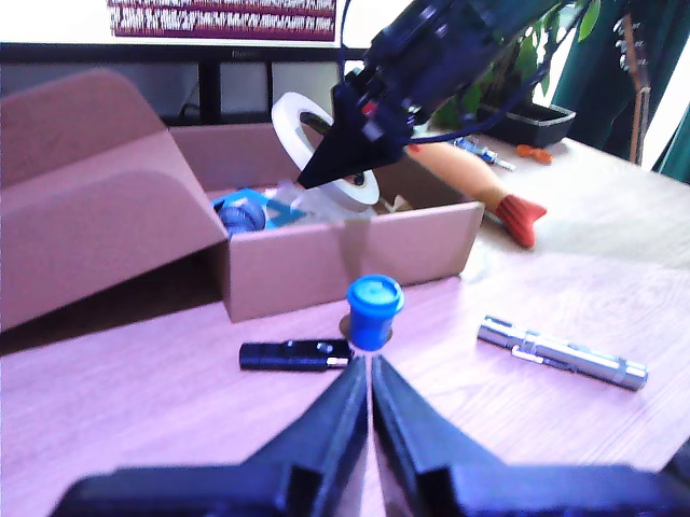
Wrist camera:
Query: How far off is the cup at (374, 310) from whoever took this picture? Give it in inches. Round it.
Result: ~12 inches
Query: Is the open box at (356, 260) nearer the camera than the table at (163, 409), or is it the reverse?
Result: The table
Query: The tape at (291, 125) is less than 22 inches from camera, true? Yes or no?
Result: Yes
Query: Depth estimate for the spot at pixel (638, 141), please. Give it in inches. Round it.
Result: ~41 inches
Query: Need the farther of the spot at pixel (124, 413) and the spot at pixel (111, 27) from the camera.
Result: The spot at pixel (111, 27)
Query: Quick one: the spot at pixel (169, 33) or the spot at pixel (128, 208), which is farther out from the camera?
Result: The spot at pixel (169, 33)
